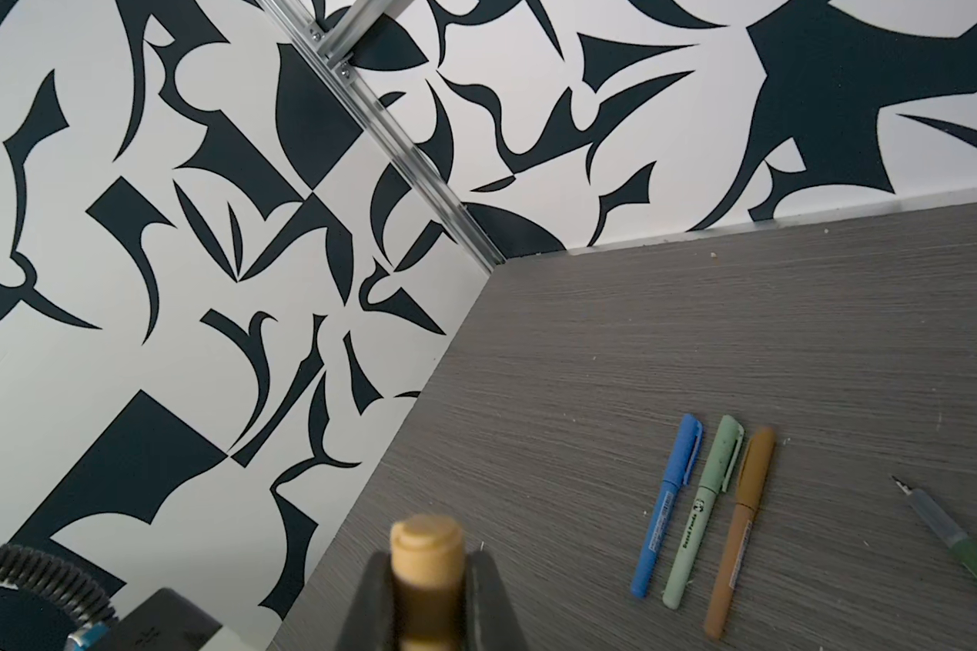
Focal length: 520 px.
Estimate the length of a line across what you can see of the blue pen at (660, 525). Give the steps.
True span ≈ 13.3 cm
Edges: (637, 597), (695, 418)
Span in pixels = sqrt((695 - 637)^2 + (597 - 418)^2) = 188 px
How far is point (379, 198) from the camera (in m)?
0.81
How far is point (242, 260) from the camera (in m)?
0.69
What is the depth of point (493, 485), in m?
0.54
